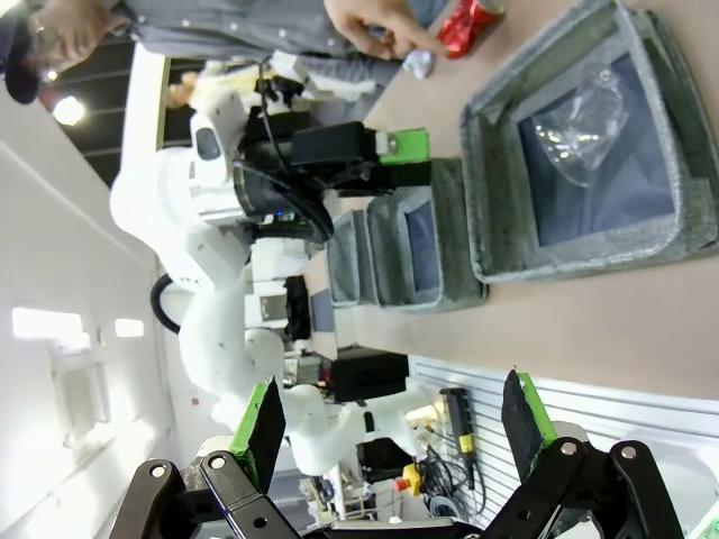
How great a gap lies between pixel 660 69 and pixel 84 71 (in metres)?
7.077

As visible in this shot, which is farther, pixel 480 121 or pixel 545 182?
pixel 480 121

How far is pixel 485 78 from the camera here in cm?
52.3

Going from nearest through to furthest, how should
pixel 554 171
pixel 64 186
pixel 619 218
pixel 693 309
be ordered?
pixel 693 309 → pixel 619 218 → pixel 554 171 → pixel 64 186

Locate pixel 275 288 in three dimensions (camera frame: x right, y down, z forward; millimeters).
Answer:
(-1411, 172, 6973)

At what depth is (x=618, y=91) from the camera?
0.302 metres

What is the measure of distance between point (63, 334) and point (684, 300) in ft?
10.901

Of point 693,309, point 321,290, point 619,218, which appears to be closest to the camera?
point 693,309

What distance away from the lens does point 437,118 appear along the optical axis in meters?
0.670

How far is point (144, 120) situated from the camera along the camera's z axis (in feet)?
18.210

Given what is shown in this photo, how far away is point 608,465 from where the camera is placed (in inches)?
3.38

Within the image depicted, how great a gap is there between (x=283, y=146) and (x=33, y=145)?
2.742 metres

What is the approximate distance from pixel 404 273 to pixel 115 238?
425.3 centimetres

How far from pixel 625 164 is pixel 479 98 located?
193 millimetres

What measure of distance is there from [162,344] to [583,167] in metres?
6.438

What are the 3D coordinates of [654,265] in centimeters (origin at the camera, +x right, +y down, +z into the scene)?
(26.6, -1.1, 30.3)

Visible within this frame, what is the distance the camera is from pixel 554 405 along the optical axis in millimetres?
631

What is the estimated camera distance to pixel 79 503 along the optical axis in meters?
2.073

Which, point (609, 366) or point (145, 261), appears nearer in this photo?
point (609, 366)

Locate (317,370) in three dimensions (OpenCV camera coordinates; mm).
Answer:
(-250, 563, 2476)

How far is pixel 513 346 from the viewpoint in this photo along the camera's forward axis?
0.526 metres

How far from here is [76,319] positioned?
2.788m

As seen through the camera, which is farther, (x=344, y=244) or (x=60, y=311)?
(x=60, y=311)
